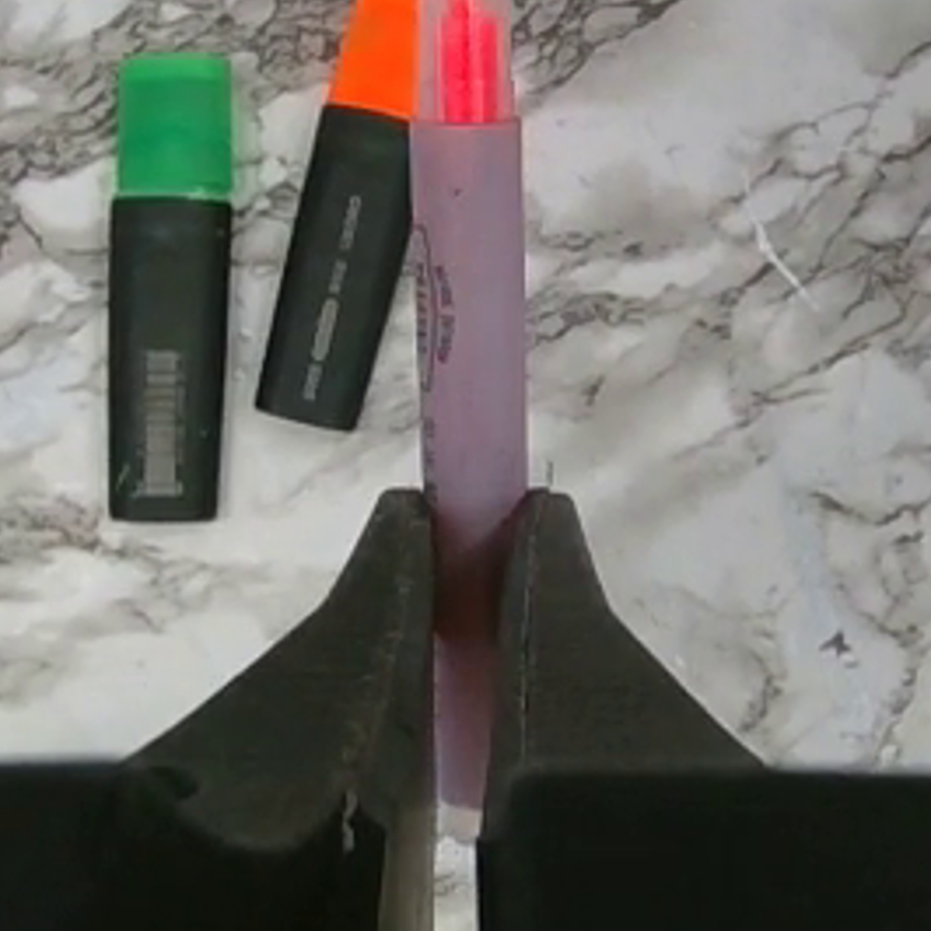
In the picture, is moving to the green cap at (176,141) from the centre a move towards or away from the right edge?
Away from.
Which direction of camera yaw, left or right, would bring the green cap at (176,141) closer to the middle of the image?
Left.
